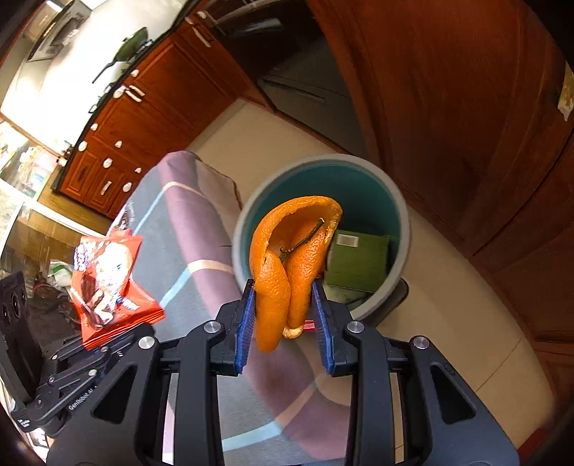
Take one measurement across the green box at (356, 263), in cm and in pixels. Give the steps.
Physical size ≈ 9.5 cm
Opposite edges: (353, 289), (361, 233)
Size in the image = √((361 − 353)² + (289 − 233)²) = 57 px
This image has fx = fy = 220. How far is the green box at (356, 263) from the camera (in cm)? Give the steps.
Distance from the camera = focal length × physical size / size in the image = 220 × 9.5 / 57 = 36.7 cm
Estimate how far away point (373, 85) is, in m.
0.28
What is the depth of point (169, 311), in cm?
25.6
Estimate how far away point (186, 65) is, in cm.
90.6
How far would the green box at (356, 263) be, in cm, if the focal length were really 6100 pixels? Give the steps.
Distance from the camera = focal length × physical size / size in the image = 6100 × 9.5 / 57 = 1016.7 cm
